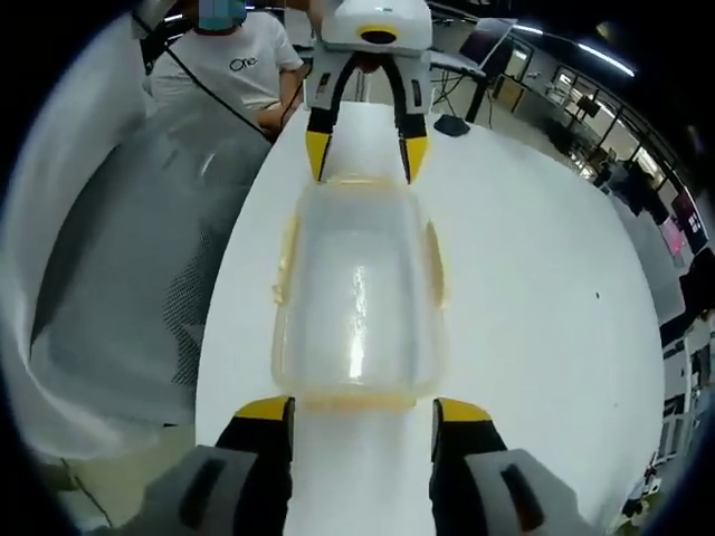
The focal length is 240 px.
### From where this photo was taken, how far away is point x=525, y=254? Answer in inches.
10.9 in.

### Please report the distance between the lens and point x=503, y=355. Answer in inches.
8.3 in.

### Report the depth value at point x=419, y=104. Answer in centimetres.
15.4 cm.

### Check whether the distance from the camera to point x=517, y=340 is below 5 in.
No.

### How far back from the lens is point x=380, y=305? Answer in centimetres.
22.5 cm.

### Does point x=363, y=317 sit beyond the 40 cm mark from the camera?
No.

